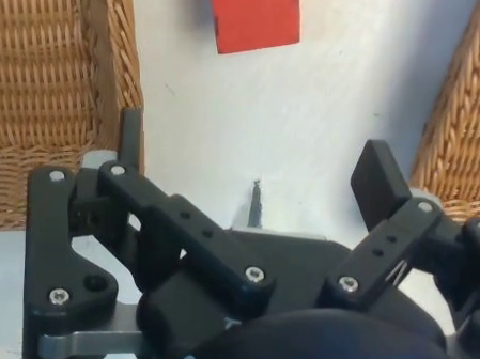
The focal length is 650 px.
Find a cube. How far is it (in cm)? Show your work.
Pixel: (256, 4)
Endpoints: (212, 7), (300, 5)
Apparent span = sqrt((300 - 212)^2 + (7 - 5)^2) = 88 px
Real span: about 4.8 cm
Distance from the camera = focal length * real span / apparent span = 650 * 4.8 / 88 = 35.5 cm
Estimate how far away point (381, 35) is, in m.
0.425
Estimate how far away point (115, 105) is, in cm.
39.2
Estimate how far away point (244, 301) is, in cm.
13.6
